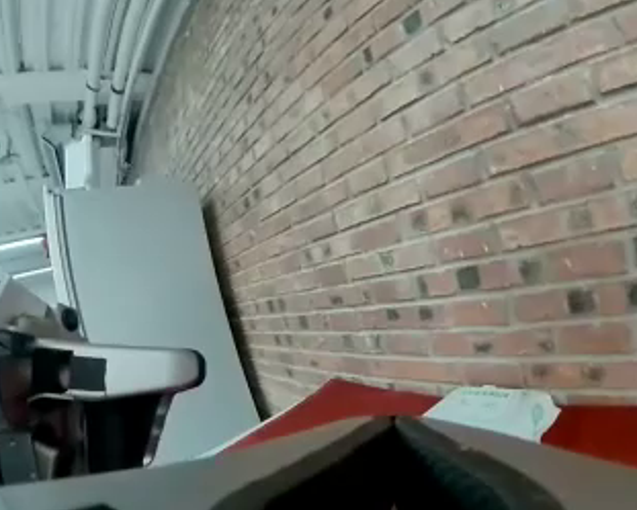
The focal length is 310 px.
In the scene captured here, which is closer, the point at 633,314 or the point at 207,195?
the point at 633,314

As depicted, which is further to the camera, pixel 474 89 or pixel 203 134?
pixel 203 134

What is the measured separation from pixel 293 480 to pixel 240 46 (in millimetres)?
1194

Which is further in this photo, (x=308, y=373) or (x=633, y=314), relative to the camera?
(x=308, y=373)

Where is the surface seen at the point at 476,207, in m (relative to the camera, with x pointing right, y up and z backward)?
(0.243, 0.077, -0.438)

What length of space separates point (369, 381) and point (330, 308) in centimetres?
20.7

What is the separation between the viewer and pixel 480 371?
1.551 ft

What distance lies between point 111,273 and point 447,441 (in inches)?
46.37

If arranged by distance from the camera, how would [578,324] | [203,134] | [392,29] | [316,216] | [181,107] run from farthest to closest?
[181,107] > [203,134] > [316,216] > [392,29] > [578,324]

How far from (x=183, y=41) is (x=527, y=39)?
5.525ft

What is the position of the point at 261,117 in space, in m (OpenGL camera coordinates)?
(-0.179, 0.402, -0.898)

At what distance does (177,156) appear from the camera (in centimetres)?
164.0

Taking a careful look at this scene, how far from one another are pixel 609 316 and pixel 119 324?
1272mm

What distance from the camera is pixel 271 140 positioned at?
87.1 cm

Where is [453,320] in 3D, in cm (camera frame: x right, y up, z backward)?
(23.5, -11.7, -50.2)

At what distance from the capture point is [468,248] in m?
0.461

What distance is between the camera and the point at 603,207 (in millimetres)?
290

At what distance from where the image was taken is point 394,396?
610 millimetres

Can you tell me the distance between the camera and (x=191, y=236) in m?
1.177

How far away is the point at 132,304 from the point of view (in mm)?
1020

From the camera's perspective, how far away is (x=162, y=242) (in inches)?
43.91

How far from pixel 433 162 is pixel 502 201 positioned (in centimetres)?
14.0

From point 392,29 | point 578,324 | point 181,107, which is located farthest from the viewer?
point 181,107
